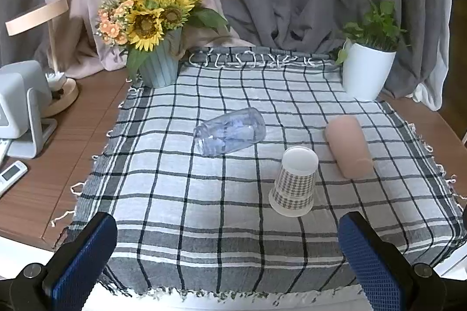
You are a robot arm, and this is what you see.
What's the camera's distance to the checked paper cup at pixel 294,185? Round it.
14 in
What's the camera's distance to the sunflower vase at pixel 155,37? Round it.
20 in
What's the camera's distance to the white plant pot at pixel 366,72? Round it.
23 in
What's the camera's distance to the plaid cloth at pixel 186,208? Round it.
16 in
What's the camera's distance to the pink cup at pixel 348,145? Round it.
17 in
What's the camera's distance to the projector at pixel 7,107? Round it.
15 in
